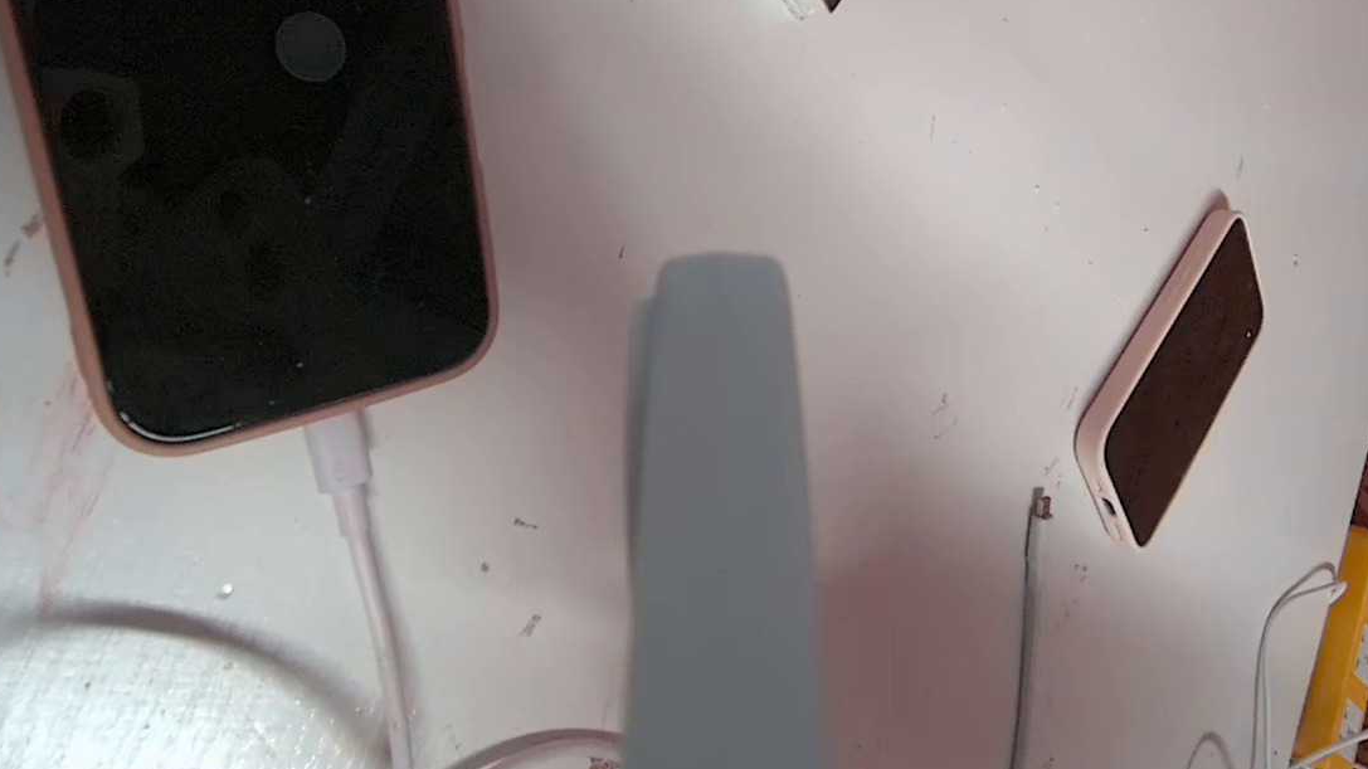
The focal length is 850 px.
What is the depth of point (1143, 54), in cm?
35.6
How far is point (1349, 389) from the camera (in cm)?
55.8
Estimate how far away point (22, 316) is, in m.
0.14
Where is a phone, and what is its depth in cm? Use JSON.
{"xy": [1143, 428], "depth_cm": 36.7}
